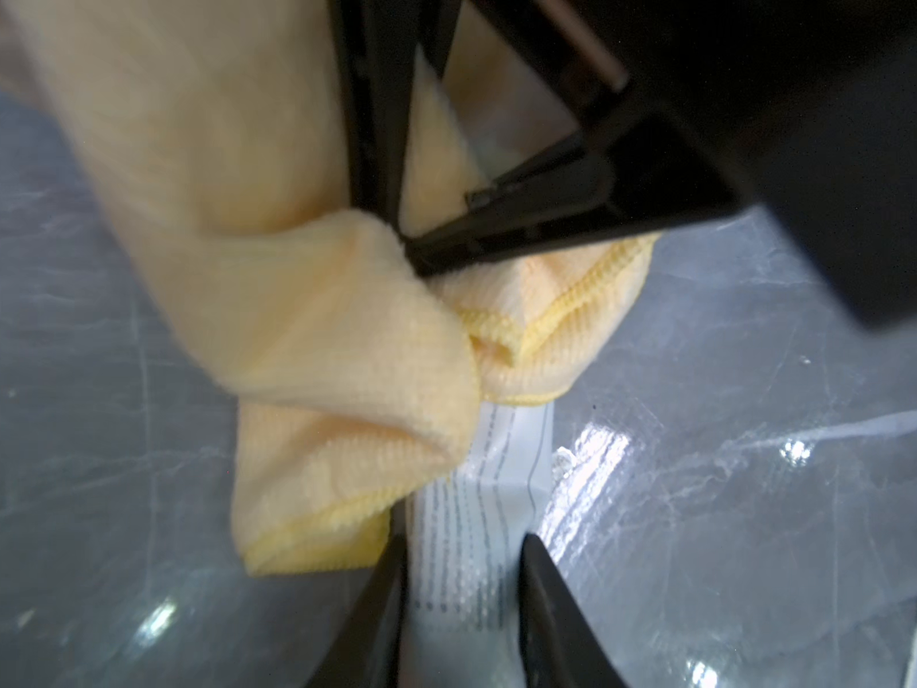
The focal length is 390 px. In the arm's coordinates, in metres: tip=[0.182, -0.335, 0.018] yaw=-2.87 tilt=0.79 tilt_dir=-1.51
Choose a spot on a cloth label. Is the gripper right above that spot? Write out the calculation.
Cloth label: pixel (487, 453)
Where the gripper would land: (466, 555)
Gap right in the image ≈ 0.001 m
Gap up in the image ≈ 0.023 m
Image right, in the arm's axes = (cos(yaw), sin(yaw)) = (cos(-2.87), sin(-2.87)) = (-0.963, -0.268)
Image up, in the arm's axes = (-sin(yaw), cos(yaw)) = (0.268, -0.963)
Move = gap right × image right + gap up × image up = 0.001 × (-0.963, -0.268) + 0.023 × (0.268, -0.963) = (0.005, -0.022) m
Goal = tip + move = (0.182, -0.335) + (0.005, -0.022) = (0.187, -0.357) m
Distance to move = √(0.005² + (-0.022)²) = 0.023 m
Lined up (within 0.02 m)? 0.023 ≥ 0.02, so no
